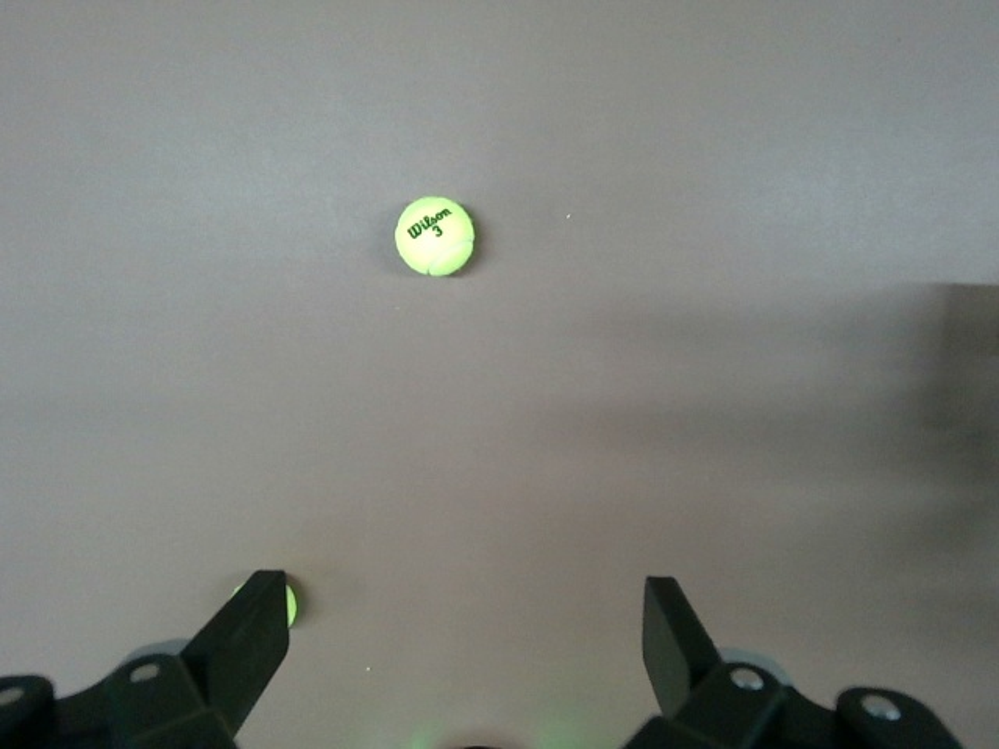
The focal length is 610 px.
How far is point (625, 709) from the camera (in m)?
0.67
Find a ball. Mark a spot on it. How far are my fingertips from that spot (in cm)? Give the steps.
Where the fingertips would meet: pixel (466, 609), depth ≈ 16.4 cm
Ball: pixel (433, 237), depth ≈ 51.1 cm
Forward = object depth − fingertip depth = 51.1 − 16.4 = 34.7 cm
Right of the fingertips ≈ -5.0 cm
Down from the fingertips ≈ -18.3 cm
Total distance = √(forward² + right² + down²) = √(34.7² + (-5.0)² + (-18.3)²) = 39.5 cm
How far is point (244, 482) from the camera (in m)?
0.62
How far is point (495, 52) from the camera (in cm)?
53.6
